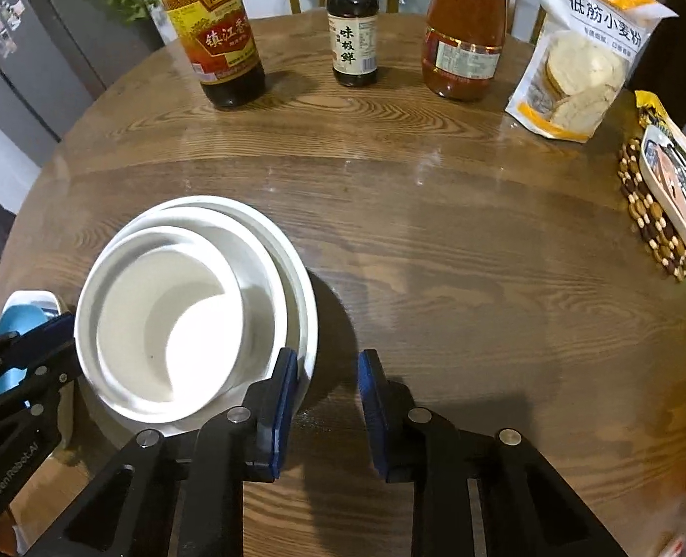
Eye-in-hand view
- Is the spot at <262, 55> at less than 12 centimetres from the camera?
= no
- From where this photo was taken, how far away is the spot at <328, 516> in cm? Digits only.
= 13.9
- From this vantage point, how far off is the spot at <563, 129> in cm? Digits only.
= 20.7
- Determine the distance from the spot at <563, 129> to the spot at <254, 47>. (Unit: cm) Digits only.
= 29.8
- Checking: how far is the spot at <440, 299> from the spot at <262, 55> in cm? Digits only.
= 34.5
